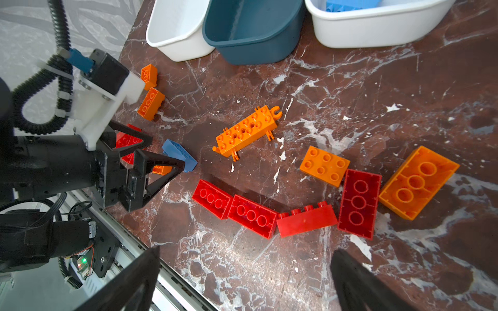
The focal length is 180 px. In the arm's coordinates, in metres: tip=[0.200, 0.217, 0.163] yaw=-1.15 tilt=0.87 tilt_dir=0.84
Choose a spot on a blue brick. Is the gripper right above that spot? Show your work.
Blue brick: at (173, 150)
Going straight down, the gripper lands at: (286, 234)
Offset right in the image: about -0.185 m
Offset up in the image: about 0.121 m
Image right, in the arm's axes = (cos(yaw), sin(yaw)) = (cos(-1.15), sin(-1.15)) = (0.408, -0.913)
Image up, in the arm's axes = (-sin(yaw), cos(yaw)) = (0.913, 0.408)
Move = offset right * image right + offset up * image up = -0.185 * (0.408, -0.913) + 0.121 * (0.913, 0.408) = (0.035, 0.218) m
Target = tip + move = (0.200, 0.217) + (0.035, 0.218) = (0.235, 0.435) m
Distance to move = sqrt(0.035^2 + 0.218^2) = 0.221 m
Lined up (within 0.02 m)? 0.221 >= 0.02, so no
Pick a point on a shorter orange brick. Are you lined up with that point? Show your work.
Shorter orange brick: at (151, 104)
Going straight down, the gripper lands at: (286, 234)
Offset right in the image: about -0.274 m
Offset up in the image: about 0.237 m
Image right, in the arm's axes = (cos(yaw), sin(yaw)) = (cos(-1.15), sin(-1.15)) = (0.408, -0.913)
Image up, in the arm's axes = (-sin(yaw), cos(yaw)) = (0.913, 0.408)
Move = offset right * image right + offset up * image up = -0.274 * (0.408, -0.913) + 0.237 * (0.913, 0.408) = (0.105, 0.347) m
Target = tip + move = (0.200, 0.217) + (0.105, 0.347) = (0.305, 0.564) m
Distance to move = sqrt(0.105^2 + 0.347^2) = 0.363 m
Lined up (within 0.02 m)? 0.363 >= 0.02, so no
